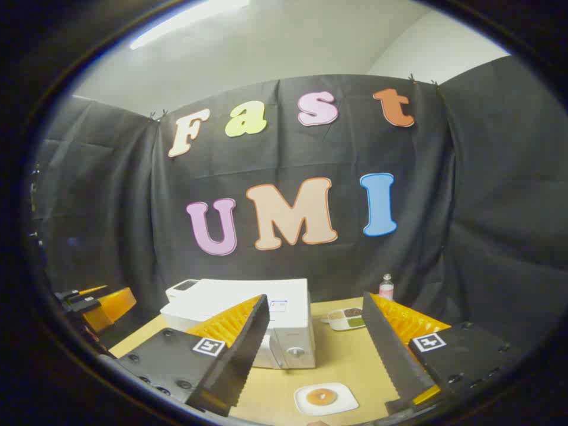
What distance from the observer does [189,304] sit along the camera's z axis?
0.453 m

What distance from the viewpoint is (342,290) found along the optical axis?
30.43 inches

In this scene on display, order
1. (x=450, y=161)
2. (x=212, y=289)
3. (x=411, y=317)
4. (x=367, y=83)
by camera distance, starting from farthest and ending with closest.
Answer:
(x=367, y=83), (x=450, y=161), (x=212, y=289), (x=411, y=317)

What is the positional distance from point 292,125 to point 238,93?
16.93 inches

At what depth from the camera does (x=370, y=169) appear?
0.728 metres

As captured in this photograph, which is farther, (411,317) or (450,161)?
(450,161)

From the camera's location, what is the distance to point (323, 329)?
57.1 cm

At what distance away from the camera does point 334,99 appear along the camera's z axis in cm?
74.9

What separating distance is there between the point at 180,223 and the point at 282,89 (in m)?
0.947

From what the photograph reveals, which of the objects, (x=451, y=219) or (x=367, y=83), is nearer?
(x=451, y=219)

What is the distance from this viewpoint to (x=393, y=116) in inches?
27.63

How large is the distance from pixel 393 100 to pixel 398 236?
80.7cm

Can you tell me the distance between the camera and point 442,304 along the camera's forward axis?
617 millimetres

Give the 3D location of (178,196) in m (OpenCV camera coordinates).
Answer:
(-0.563, -0.099, 0.883)

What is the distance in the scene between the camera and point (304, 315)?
38.7cm

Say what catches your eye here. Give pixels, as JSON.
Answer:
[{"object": "small white plate", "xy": [325, 398]}]

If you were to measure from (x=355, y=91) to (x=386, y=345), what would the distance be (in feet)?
3.536

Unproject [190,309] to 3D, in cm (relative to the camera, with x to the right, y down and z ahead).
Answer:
(-28.4, 30.3, 42.7)
